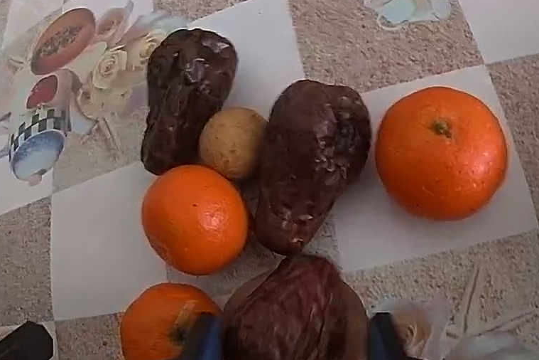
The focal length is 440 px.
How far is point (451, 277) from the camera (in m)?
0.129
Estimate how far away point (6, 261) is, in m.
0.193
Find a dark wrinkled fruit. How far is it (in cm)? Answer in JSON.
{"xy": [317, 136], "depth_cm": 12.3}
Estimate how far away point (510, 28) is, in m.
0.138
